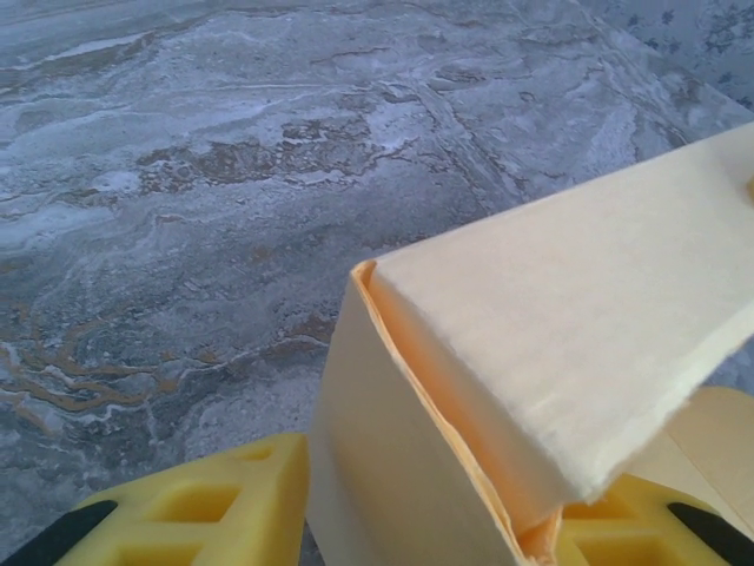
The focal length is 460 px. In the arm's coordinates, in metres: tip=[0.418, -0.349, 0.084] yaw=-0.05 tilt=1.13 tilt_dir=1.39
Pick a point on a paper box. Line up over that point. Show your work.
Paper box: at (566, 307)
Spot straight below the gripper: (389, 457)
Error right in the picture ≈ 0.014 m
Error up in the picture ≈ 0.011 m
Picture right, in the arm's axes = (cos(yaw), sin(yaw)) = (cos(-0.05), sin(-0.05)) = (0.999, -0.050)
Picture up, in the arm's axes = (-sin(yaw), cos(yaw)) = (0.050, 0.999)
Move = error right × picture right + error up × picture up = 0.014 × (0.999, -0.050) + 0.011 × (0.050, 0.999) = (0.015, 0.010) m
New position = tip + move = (0.418, -0.349) + (0.015, 0.010) = (0.433, -0.339) m
Length of the move = √(0.015² + 0.010²) = 0.018 m
Lined up before the move (within 0.02 m)? 0.018 < 0.02, so yes
